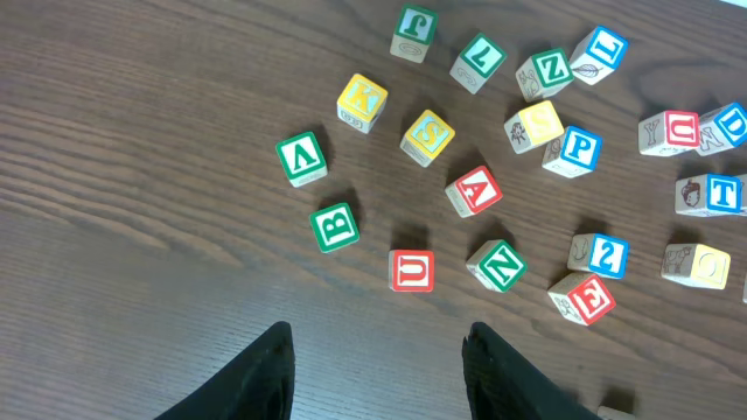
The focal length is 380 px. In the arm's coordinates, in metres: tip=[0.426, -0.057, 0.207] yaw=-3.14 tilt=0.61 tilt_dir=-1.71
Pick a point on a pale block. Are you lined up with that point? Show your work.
Pale block: pixel (696, 264)
Spot straight below the gripper: (347, 290)
Error right in the image ≈ 0.276 m
Error up in the image ≈ 0.024 m
Image right, in the arm's axes = (cos(yaw), sin(yaw)) = (cos(-3.14), sin(-3.14)) = (-1.000, -0.002)
Image up, in the arm's axes = (-sin(yaw), cos(yaw)) = (0.002, -1.000)
Move = error right × image right + error up × image up = 0.276 × (-1.000, -0.002) + 0.024 × (0.002, -1.000) = (-0.276, -0.025) m
New position = tip + move = (0.426, -0.057) + (-0.276, -0.025) = (0.150, -0.082) m
Distance to move = √((-0.276)² + (-0.025)²) = 0.277 m
Lined up (within 0.02 m)? 0.277 ≥ 0.02, so no
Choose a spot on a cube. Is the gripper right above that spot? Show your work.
Cube: pixel (362, 100)
Spot straight below the gripper: (347, 290)
Error right in the image ≈ 0.007 m
Error up in the image ≈ 0.145 m
Image right, in the arm's axes = (cos(yaw), sin(yaw)) = (cos(-3.14), sin(-3.14)) = (-1.000, -0.002)
Image up, in the arm's axes = (-sin(yaw), cos(yaw)) = (0.002, -1.000)
Move = error right × image right + error up × image up = 0.007 × (-1.000, -0.002) + 0.145 × (0.002, -1.000) = (-0.007, -0.145) m
New position = tip + move = (0.426, -0.057) + (-0.007, -0.145) = (0.419, -0.202) m
Distance to move = √((-0.007)² + (-0.145)²) = 0.145 m
Lined up (within 0.02 m)? 0.145 ≥ 0.02, so no
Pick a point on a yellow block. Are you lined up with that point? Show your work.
Yellow block: pixel (428, 134)
Spot straight below the gripper: (347, 290)
Error right in the image ≈ 0.059 m
Error up in the image ≈ 0.121 m
Image right, in the arm's axes = (cos(yaw), sin(yaw)) = (cos(-3.14), sin(-3.14)) = (-1.000, -0.002)
Image up, in the arm's axes = (-sin(yaw), cos(yaw)) = (0.002, -1.000)
Move = error right × image right + error up × image up = 0.059 × (-1.000, -0.002) + 0.121 × (0.002, -1.000) = (-0.059, -0.121) m
New position = tip + move = (0.426, -0.057) + (-0.059, -0.121) = (0.367, -0.178) m
Distance to move = √((-0.059)² + (-0.121)²) = 0.135 m
Lined up (within 0.02 m)? 0.135 ≥ 0.02, so no
